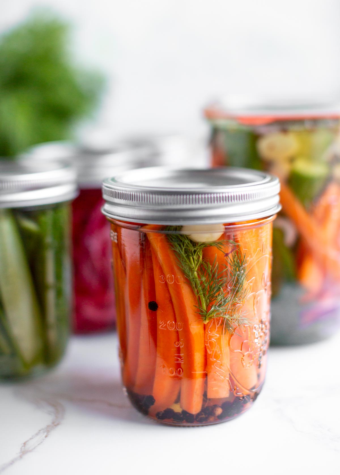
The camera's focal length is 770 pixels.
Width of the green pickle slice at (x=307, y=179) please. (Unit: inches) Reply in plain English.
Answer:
The span of the green pickle slice at (x=307, y=179) from edge to edge is 1.1 inches.
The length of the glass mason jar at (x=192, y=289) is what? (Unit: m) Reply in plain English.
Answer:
The object referred to as the glass mason jar at (x=192, y=289) is roughly 0.131 metres long.
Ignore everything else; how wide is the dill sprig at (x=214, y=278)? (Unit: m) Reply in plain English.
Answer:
The breadth of the dill sprig at (x=214, y=278) is about 0.031 metres.
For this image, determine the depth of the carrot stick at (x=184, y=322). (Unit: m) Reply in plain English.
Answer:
The distance from the camera to the carrot stick at (x=184, y=322) is 0.392 metres.
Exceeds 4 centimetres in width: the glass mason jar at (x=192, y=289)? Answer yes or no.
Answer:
Yes
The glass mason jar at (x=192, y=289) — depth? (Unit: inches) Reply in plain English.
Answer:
The distance between the lens and the glass mason jar at (x=192, y=289) is 15.3 inches.
